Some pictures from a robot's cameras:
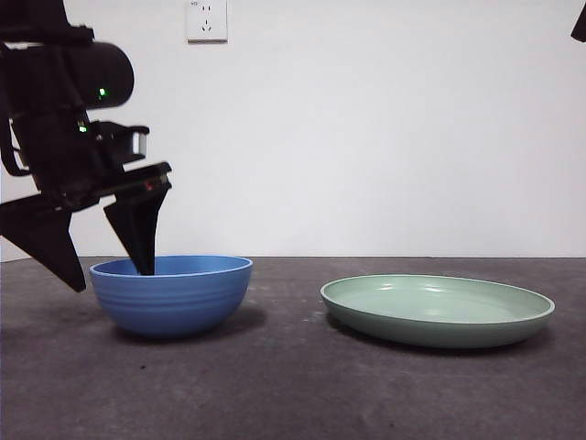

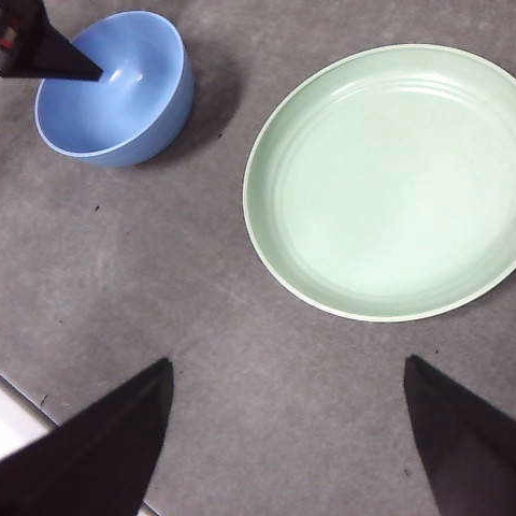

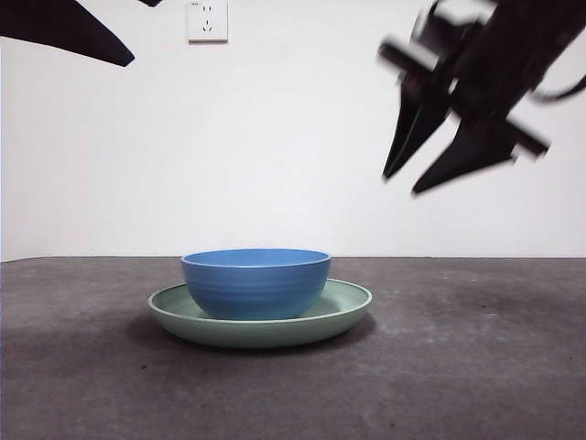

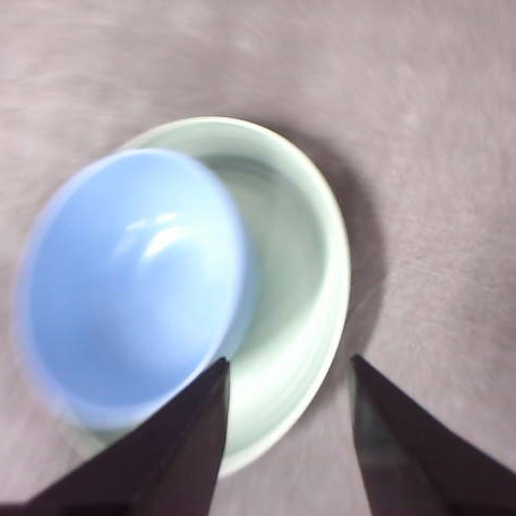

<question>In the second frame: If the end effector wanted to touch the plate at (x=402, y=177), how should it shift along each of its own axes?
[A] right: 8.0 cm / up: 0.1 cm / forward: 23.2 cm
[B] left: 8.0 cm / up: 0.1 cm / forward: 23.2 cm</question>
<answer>A</answer>
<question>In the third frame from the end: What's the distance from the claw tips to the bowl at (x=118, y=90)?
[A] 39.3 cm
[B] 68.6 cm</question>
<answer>A</answer>
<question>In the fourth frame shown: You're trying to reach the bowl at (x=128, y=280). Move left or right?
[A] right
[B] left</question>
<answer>B</answer>
